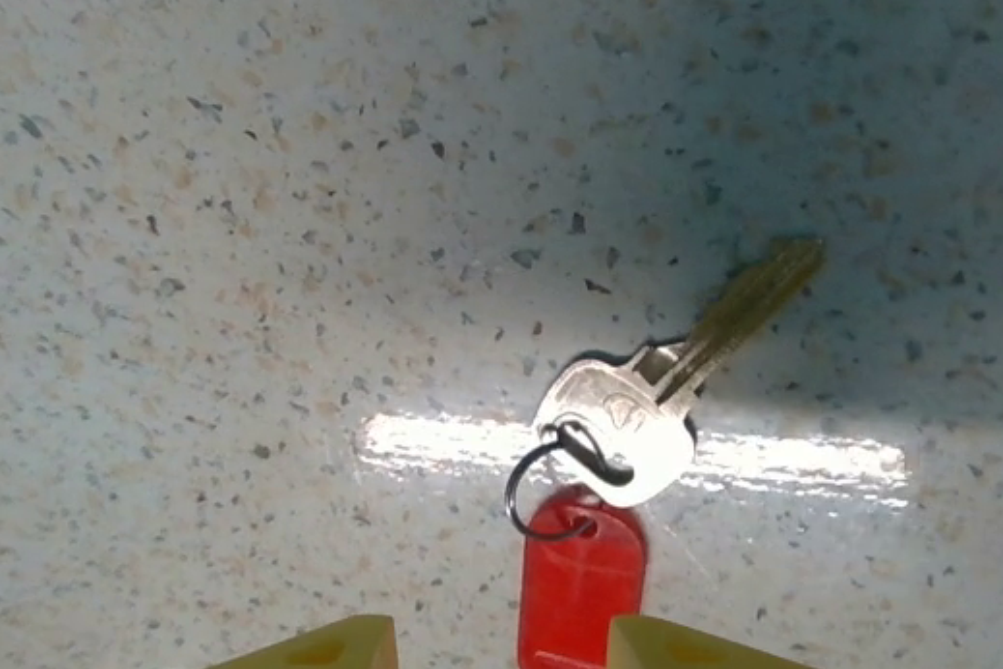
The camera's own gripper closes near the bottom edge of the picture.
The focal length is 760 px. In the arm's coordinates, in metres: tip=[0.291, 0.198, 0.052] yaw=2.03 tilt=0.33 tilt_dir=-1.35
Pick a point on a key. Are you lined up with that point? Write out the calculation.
Key: pixel (638, 414)
Going straight down, the gripper lands at: (576, 484)
Offset right in the image ≈ 0.010 m
Offset up in the image ≈ 0.015 m
Image right, in the arm's axes = (cos(yaw), sin(yaw)) = (cos(2.03), sin(2.03)) = (-0.443, 0.896)
Image up, in the arm's axes = (-sin(yaw), cos(yaw)) = (-0.896, -0.443)
Move = offset right * image right + offset up * image up = 0.010 * (-0.443, 0.896) + 0.015 * (-0.896, -0.443) = (-0.018, 0.002) m
New position = tip + move = (0.291, 0.198) + (-0.018, 0.002) = (0.273, 0.200) m
Length of the move = sqrt((-0.018)^2 + 0.002^2) = 0.018 m
Lined up (within 0.02 m)? 0.018 < 0.02, so yes
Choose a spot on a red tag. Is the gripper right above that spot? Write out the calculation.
Red tag: pixel (580, 600)
Going straight down, the gripper lands at: (576, 484)
Offset right in the image ≈ 0.001 m
Offset up in the image ≈ -0.023 m
Image right, in the arm's axes = (cos(yaw), sin(yaw)) = (cos(2.03), sin(2.03)) = (-0.443, 0.896)
Image up, in the arm's axes = (-sin(yaw), cos(yaw)) = (-0.896, -0.443)
Move = offset right * image right + offset up * image up = 0.001 * (-0.443, 0.896) + (-0.023) * (-0.896, -0.443) = (0.020, 0.011) m
New position = tip + move = (0.291, 0.198) + (0.020, 0.011) = (0.311, 0.209) m
Length of the move = sqrt(0.020^2 + 0.011^2) = 0.023 m
Lined up (within 0.02 m)? 0.023 >= 0.02, so no
